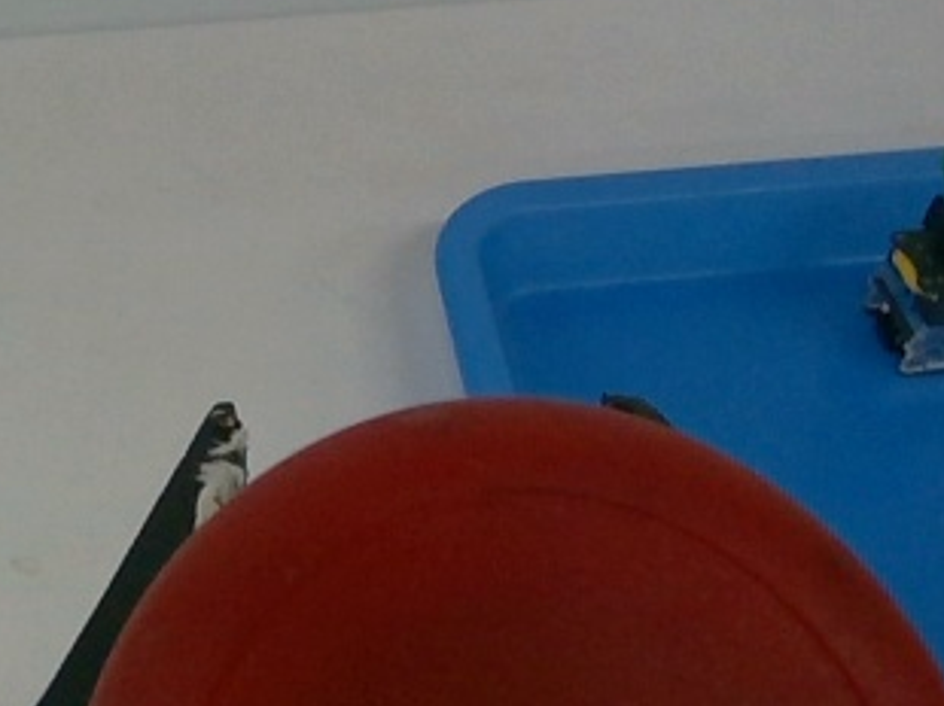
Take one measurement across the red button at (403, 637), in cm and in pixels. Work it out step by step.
True size ≈ 4.5 cm
Endpoints: (120, 637), (921, 637)
Size in pixels = 921 − 120 = 801 px
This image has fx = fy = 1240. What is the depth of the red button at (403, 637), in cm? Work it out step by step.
Distance = focal length × true size ÷ size in pixels = 1240 × 4.5 ÷ 801 = 7.0 cm
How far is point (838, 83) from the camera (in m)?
0.492
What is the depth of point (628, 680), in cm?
6.5
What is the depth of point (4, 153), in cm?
45.9
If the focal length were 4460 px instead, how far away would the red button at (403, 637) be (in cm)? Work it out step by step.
Distance = focal length × true size ÷ size in pixels = 4460 × 4.5 ÷ 801 = 25.1 cm
